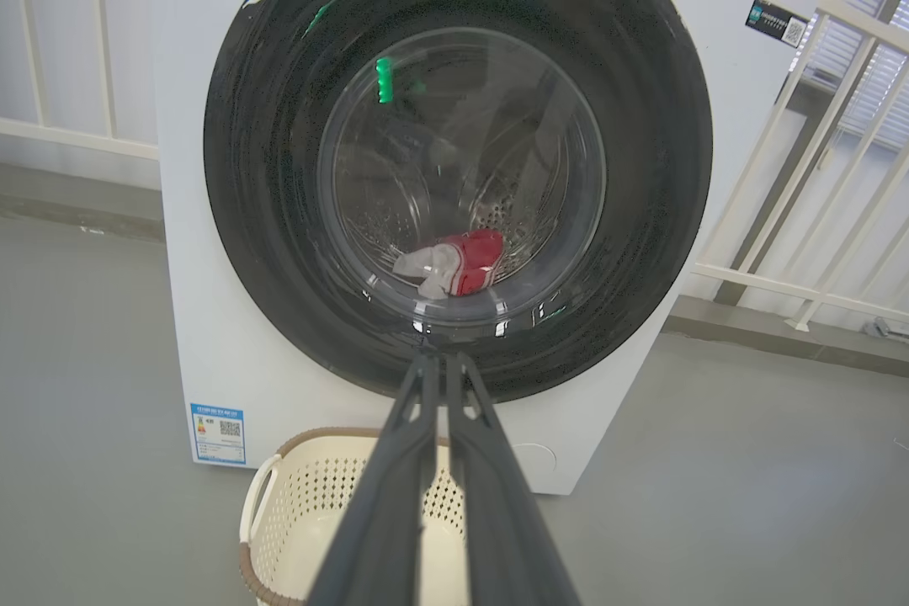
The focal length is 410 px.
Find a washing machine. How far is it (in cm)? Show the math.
Location: (385, 127)
Opposite edges: (167, 247), (698, 247)
Size in pixels = 698 - 167 = 531 px
True size ~ 52.3 cm
Depth = focal length * true size / size in pixels = 410 * 52.3 / 531 = 40.4 cm
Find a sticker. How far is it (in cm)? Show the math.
Location: (216, 422)
Opposite edges: (194, 433), (243, 433)
Size in pixels = 243 - 194 = 49 px
True size ~ 6.5 cm
Depth = focal length * true size / size in pixels = 410 * 6.5 / 49 = 54.4 cm
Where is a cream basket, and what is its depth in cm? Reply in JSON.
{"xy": [314, 468], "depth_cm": 51.8}
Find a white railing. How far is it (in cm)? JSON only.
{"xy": [886, 34], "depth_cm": 84.9}
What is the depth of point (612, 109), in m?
0.353
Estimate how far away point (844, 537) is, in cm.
67.6
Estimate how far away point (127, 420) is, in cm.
59.9
